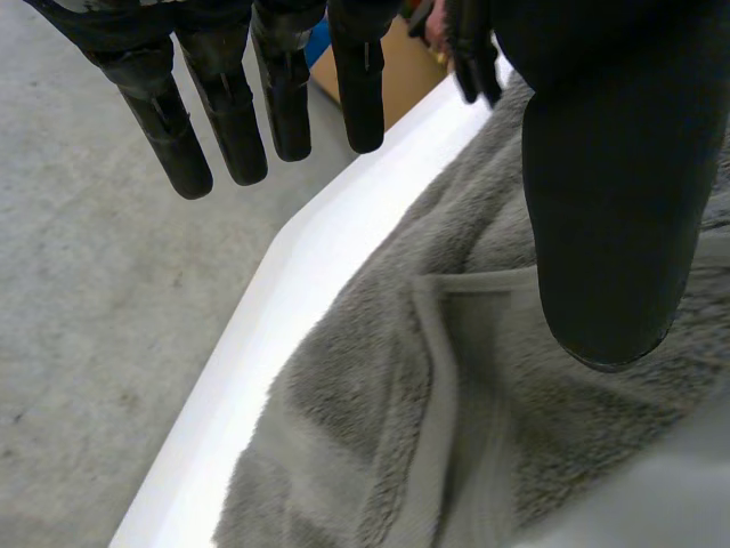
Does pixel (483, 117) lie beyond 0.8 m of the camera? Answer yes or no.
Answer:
No
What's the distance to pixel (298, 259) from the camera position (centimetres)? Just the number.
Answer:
64.1
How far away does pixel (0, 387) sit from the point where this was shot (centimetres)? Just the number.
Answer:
52.9
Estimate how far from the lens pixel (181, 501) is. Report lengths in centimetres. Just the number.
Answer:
43.7
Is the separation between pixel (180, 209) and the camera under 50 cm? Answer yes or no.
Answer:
No
